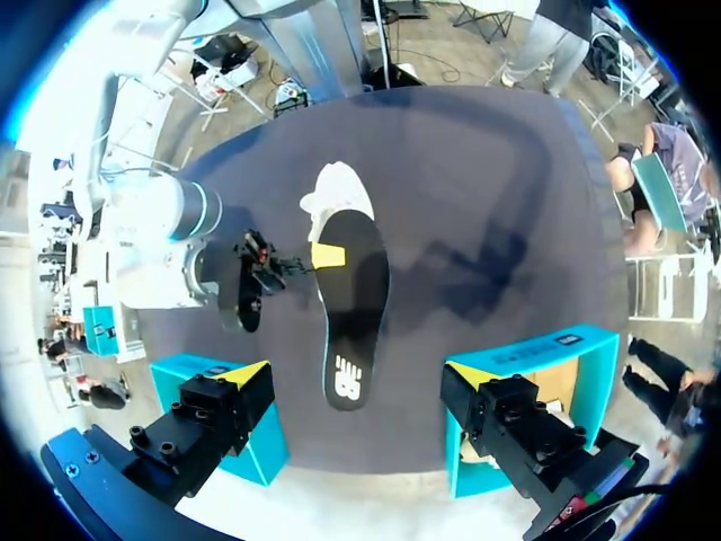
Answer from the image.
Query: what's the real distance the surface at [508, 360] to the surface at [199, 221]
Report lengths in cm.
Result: Around 58.7 centimetres, point to point.
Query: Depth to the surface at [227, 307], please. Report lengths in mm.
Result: Roughly 229 millimetres from the viewpoint.
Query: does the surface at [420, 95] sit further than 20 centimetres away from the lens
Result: Yes.
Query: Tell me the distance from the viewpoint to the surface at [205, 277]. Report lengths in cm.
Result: It's roughly 24.5 centimetres from the lens.
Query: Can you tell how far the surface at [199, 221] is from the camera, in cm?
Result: I'd say 33.1 centimetres.
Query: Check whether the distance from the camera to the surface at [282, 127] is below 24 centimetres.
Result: No.
